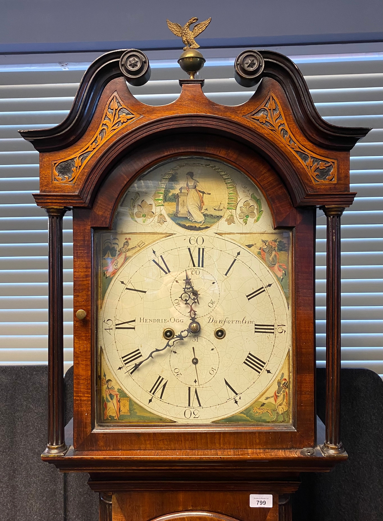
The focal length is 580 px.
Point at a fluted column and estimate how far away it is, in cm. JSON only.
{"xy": [55, 335], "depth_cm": 95.6}
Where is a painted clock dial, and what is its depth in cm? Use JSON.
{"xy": [195, 302], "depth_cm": 98.6}
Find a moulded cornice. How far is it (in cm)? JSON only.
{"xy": [272, 70], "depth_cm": 94.9}
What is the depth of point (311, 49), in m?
1.30
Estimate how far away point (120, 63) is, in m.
0.94
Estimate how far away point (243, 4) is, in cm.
127.3
